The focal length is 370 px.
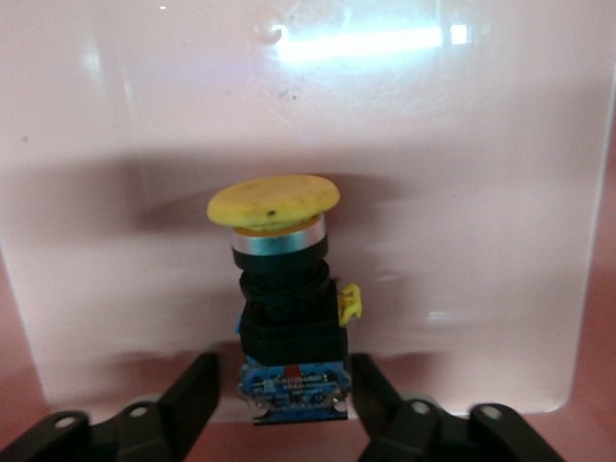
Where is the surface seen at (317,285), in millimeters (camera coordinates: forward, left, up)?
(116, -2, -16)

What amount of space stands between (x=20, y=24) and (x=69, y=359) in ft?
0.420

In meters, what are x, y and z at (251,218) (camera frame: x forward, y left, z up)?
(0.106, 0.017, 0.004)

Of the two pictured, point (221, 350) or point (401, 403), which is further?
point (221, 350)

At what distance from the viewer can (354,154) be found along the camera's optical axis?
0.428 ft

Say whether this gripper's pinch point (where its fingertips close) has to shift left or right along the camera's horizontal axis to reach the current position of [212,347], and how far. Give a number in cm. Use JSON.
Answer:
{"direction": "left", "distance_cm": 3.0}

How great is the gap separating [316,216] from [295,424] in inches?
4.01

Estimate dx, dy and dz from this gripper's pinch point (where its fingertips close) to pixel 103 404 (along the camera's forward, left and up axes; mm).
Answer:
(1, 81, -17)

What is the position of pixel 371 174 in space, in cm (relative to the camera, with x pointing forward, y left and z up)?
(13.2, -2.2, 2.1)

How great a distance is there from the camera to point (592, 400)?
14.6 centimetres

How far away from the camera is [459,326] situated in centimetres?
14.8

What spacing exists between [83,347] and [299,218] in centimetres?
11.7

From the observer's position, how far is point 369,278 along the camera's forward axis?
14.4 cm

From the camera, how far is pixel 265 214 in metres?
0.106

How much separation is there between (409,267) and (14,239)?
15.2 centimetres

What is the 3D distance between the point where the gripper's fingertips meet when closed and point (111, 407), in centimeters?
8.0

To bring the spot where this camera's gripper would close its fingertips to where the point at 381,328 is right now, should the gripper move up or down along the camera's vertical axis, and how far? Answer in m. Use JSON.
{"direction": "up", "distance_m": 0.021}

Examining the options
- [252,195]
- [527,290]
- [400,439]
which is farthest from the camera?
[527,290]

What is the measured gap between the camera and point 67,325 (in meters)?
0.153

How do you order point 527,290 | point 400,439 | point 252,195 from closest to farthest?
point 400,439
point 252,195
point 527,290

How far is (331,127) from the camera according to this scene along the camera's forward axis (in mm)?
128

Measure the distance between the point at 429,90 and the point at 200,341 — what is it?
5.09 inches

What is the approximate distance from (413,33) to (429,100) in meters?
0.022

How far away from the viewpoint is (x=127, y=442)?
96mm

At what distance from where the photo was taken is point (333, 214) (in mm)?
137

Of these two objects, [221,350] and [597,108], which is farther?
[221,350]

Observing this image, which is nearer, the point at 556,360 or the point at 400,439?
the point at 400,439
